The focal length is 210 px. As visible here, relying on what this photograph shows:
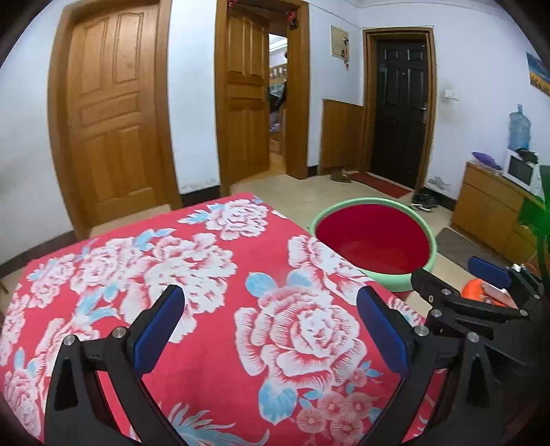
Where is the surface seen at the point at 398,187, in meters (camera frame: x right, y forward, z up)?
(1.495, 2.143, 0.468)

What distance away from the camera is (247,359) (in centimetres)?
14.6

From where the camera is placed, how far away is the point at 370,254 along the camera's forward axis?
0.482m

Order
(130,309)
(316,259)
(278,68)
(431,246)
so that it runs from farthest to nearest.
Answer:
(278,68)
(431,246)
(316,259)
(130,309)

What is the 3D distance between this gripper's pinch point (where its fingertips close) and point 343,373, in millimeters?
99

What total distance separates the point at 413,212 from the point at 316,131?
1.971m

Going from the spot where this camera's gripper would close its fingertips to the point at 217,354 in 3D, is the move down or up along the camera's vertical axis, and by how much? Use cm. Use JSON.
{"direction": "down", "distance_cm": 7.1}

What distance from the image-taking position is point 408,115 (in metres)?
1.838

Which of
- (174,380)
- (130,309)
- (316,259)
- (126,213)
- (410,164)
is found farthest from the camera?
(410,164)

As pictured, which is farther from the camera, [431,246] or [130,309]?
[431,246]

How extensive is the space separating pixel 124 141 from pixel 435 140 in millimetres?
2913

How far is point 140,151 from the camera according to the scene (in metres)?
1.383

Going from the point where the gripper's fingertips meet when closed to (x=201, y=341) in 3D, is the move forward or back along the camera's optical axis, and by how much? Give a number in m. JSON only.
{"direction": "forward", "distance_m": 0.028}

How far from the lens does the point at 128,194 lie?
4.831ft

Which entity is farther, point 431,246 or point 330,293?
point 431,246

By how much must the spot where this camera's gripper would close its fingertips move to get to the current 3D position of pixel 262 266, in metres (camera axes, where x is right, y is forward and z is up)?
(-0.012, 0.118, -0.012)

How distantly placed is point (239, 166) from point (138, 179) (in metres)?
1.019

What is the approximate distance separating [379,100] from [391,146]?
0.637m

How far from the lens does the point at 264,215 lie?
0.359 m

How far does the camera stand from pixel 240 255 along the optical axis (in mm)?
266

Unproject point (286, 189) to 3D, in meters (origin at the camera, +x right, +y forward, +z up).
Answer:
(0.135, 1.973, 0.358)

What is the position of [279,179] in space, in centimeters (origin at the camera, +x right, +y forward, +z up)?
(8.3, 220.8, 50.1)

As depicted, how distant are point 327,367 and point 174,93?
166.6cm

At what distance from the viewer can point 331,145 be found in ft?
7.307

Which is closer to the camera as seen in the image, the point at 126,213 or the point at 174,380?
the point at 174,380

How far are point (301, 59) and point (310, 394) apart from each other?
2284 millimetres

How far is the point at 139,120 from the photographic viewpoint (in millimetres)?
1265
